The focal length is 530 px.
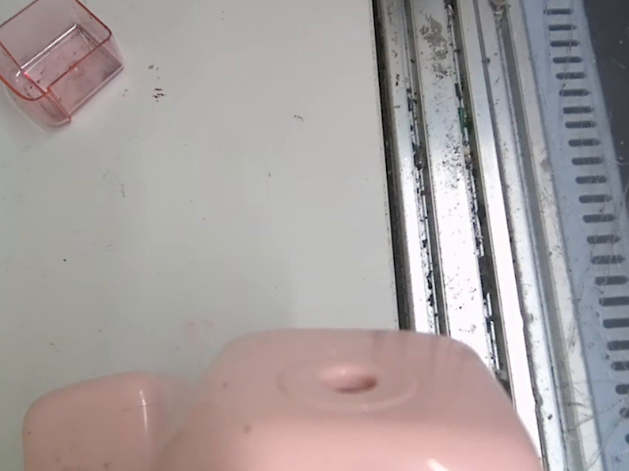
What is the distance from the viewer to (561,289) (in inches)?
11.02

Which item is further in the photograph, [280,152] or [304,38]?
[304,38]

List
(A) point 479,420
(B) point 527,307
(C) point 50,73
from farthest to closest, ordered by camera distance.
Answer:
(C) point 50,73, (B) point 527,307, (A) point 479,420

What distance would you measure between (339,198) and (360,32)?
107 mm

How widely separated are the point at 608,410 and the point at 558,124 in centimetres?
15.4

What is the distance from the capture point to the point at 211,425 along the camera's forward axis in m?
0.068

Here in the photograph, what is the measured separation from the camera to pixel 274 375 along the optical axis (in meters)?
0.074

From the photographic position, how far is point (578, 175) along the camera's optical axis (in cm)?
29.9

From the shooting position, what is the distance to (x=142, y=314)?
0.294 metres

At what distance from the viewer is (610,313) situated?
0.899 ft

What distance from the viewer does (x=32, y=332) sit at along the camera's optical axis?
29.6 centimetres

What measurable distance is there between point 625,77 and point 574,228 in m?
0.101

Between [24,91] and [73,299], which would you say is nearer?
[73,299]

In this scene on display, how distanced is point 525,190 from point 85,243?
0.252m

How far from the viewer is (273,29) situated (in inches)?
13.51

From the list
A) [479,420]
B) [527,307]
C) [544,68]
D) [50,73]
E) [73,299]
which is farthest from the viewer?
[50,73]

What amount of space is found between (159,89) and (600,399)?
0.301 m

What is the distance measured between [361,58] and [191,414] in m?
0.294

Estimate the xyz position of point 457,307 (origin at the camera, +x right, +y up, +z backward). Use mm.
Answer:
(79, -37, -283)

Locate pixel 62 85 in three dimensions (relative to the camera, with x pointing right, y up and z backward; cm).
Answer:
(-15.3, 8.6, -33.9)

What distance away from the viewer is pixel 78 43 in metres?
0.347

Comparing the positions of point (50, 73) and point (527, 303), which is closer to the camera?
point (527, 303)

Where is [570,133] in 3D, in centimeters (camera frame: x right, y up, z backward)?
(15.3, 5.6, -30.6)
